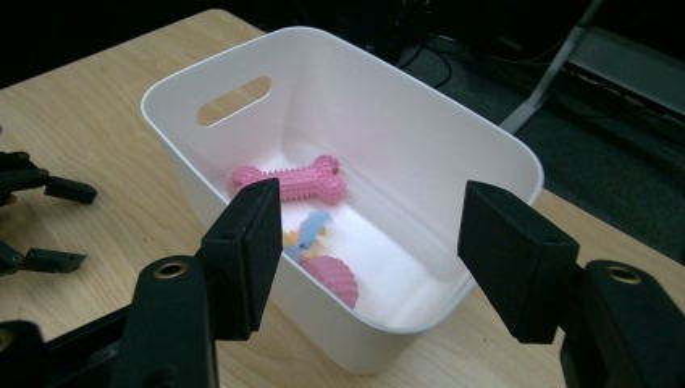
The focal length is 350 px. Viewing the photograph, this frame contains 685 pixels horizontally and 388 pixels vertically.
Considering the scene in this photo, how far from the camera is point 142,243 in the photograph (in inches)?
13.52

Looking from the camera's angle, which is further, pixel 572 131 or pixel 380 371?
pixel 572 131

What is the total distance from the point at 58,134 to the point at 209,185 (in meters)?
0.343

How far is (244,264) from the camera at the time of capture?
0.239 feet

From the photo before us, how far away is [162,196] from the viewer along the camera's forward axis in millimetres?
377

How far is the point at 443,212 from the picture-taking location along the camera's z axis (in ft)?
1.121

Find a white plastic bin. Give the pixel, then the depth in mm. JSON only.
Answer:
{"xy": [420, 146], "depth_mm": 324}

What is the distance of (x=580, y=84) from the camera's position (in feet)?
5.635

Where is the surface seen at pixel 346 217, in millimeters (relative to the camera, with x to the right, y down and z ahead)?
(5, 25, 372)

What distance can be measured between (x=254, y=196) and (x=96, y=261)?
323 millimetres

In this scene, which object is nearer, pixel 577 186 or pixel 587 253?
pixel 587 253

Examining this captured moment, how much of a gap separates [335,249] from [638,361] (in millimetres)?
305

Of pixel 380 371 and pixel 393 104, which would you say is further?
pixel 393 104

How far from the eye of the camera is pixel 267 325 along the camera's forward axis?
11.98 inches

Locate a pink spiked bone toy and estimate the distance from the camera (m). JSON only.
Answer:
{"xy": [291, 178], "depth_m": 0.362}

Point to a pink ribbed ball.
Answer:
[331, 280]

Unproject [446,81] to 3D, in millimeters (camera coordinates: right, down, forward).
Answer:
(494, -528, 1653)

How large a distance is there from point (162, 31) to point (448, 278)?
1.878ft

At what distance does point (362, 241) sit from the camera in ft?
1.169

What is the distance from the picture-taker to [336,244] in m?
0.352
